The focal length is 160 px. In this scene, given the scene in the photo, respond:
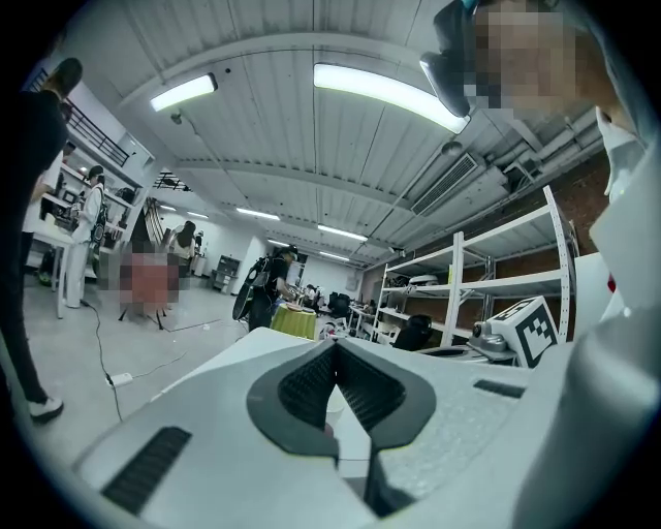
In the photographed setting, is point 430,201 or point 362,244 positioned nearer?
point 430,201

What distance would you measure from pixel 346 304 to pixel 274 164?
4529 mm

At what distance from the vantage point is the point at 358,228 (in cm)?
425.8

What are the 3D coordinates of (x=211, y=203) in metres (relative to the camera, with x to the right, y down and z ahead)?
(-3.630, -1.816, 3.796)

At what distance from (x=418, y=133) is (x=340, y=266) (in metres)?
4.793

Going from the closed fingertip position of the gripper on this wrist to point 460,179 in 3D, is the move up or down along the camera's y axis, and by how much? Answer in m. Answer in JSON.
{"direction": "up", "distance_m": 1.043}

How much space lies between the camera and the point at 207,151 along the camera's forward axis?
218.5 cm

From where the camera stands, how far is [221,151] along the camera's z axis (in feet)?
7.170

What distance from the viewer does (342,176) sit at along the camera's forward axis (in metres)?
2.427

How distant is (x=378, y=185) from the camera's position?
242.8cm

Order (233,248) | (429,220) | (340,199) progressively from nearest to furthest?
(429,220), (340,199), (233,248)

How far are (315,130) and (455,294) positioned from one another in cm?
253.3

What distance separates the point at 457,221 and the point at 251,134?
11.626ft

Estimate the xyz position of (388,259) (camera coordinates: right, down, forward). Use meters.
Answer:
(1.857, -0.133, 5.032)

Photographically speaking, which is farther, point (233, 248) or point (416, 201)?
point (233, 248)

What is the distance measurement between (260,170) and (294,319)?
2634 millimetres

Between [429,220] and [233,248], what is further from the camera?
[233,248]

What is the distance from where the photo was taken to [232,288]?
4.507 m

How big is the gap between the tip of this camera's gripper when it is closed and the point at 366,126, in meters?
2.168

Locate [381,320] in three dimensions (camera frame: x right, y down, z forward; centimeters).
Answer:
(131.2, 154.4, 398.7)

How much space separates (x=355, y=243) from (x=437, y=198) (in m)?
3.305

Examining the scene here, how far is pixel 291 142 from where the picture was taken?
75.10 inches

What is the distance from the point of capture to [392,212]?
3038mm

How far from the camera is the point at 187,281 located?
3511mm

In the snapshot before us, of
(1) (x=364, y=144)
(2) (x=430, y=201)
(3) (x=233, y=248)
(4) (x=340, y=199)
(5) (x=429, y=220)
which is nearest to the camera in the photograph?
(1) (x=364, y=144)

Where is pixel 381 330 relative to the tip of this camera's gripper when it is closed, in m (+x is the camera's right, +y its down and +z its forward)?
(0.984, 1.304, 2.869)

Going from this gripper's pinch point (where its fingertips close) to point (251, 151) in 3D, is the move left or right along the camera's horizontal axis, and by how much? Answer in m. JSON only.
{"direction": "left", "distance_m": 1.409}
